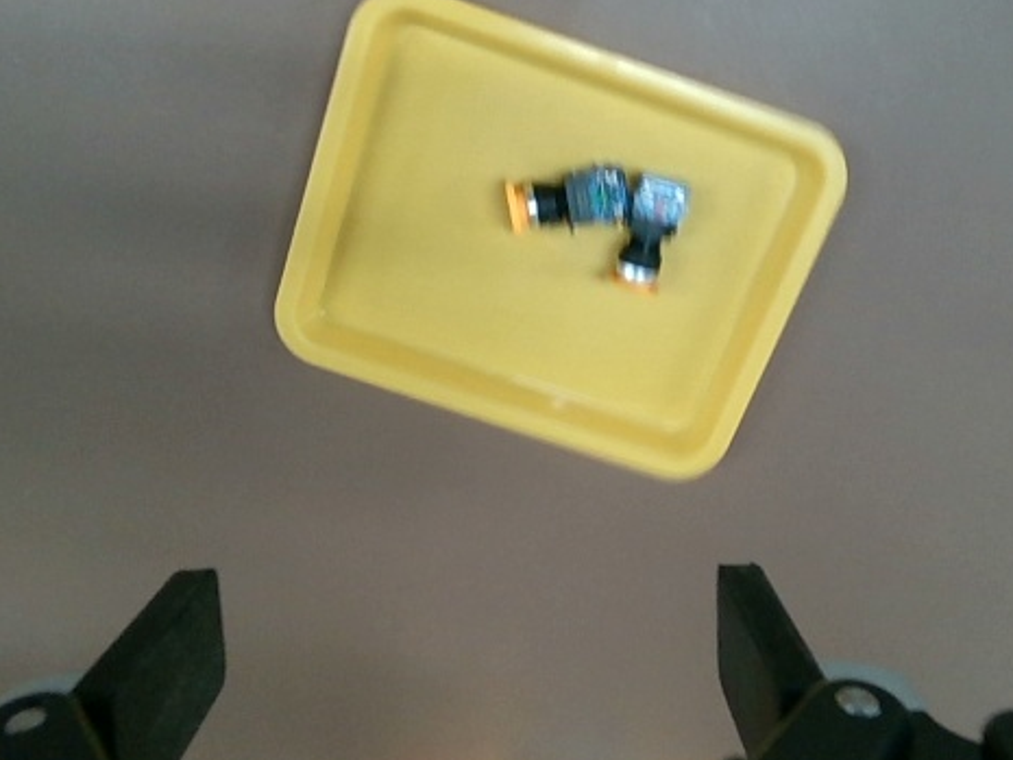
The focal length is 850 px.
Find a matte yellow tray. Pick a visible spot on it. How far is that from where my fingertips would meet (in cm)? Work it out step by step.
Where the fingertips would meet: pixel (470, 580), depth ≈ 16.4 cm
Matte yellow tray: pixel (412, 292), depth ≈ 60.6 cm
Forward = object depth - fingertip depth = 60.6 - 16.4 = 44.2 cm
Right of the fingertips ≈ -7.0 cm
Down from the fingertips ≈ -4.6 cm
Distance = √(forward² + right² + down²) = √(44.2² + (-7.0)² + (-4.6)²) = 45.0 cm
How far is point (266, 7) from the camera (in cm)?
55.1
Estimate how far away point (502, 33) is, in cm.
53.7
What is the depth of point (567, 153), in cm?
57.5
